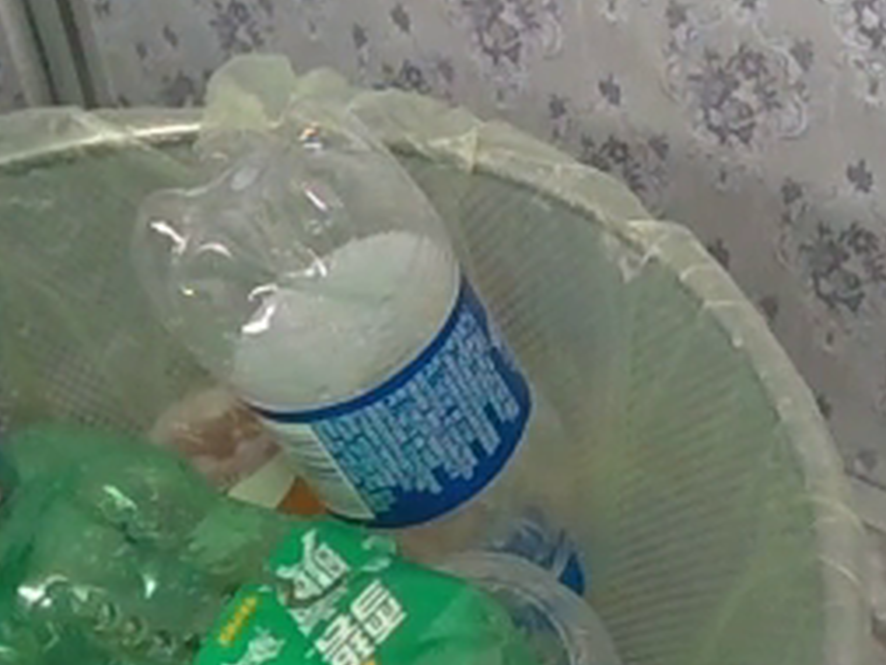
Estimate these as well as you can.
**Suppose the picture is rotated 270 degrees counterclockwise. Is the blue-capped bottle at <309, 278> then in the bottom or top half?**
top

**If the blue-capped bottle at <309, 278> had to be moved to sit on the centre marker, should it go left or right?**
right

